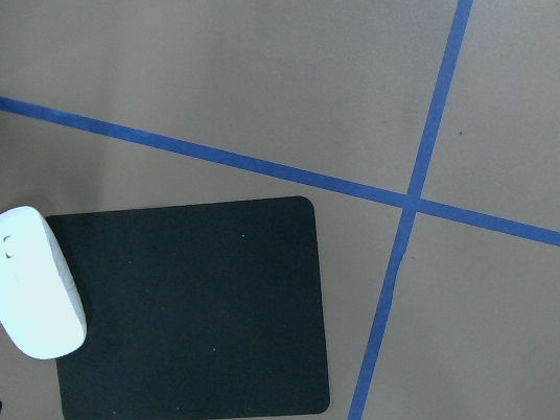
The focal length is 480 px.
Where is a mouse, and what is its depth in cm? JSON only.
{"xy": [43, 317], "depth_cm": 34.5}
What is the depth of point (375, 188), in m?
0.35
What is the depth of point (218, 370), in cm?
36.4
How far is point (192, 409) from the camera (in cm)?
36.8
